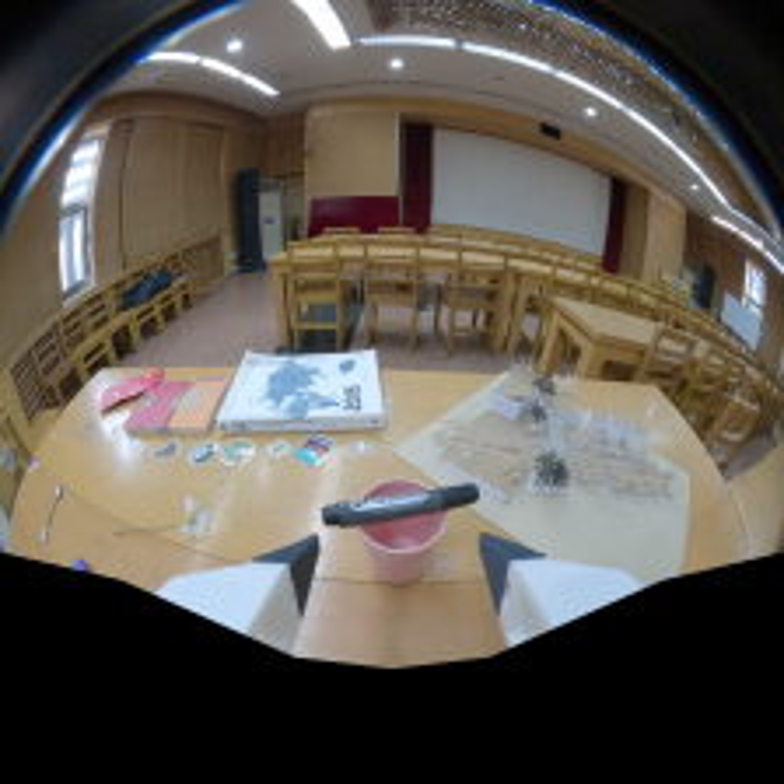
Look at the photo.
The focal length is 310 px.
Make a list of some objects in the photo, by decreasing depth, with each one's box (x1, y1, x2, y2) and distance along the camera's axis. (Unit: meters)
- white projector screen: [430, 130, 609, 256]; 4.744 m
- black speaker: [234, 168, 266, 270]; 4.068 m
- wooden chair: [434, 248, 508, 357]; 2.231 m
- wooden chair: [364, 242, 424, 350]; 2.200 m
- wooden chair: [287, 242, 350, 350]; 1.986 m
- white book: [217, 350, 388, 434]; 0.521 m
- red book: [126, 382, 192, 434]; 0.468 m
- small sticker: [294, 434, 336, 466]; 0.459 m
- small sticker: [266, 438, 290, 458]; 0.448 m
- small sticker: [220, 438, 256, 466]; 0.441 m
- small sticker: [189, 441, 220, 466]; 0.425 m
- small sticker: [154, 441, 178, 462]; 0.415 m
- white flower: [178, 497, 210, 539]; 0.324 m
- black marker pen: [322, 483, 480, 528]; 0.237 m
- pink cup: [360, 480, 444, 584]; 0.231 m

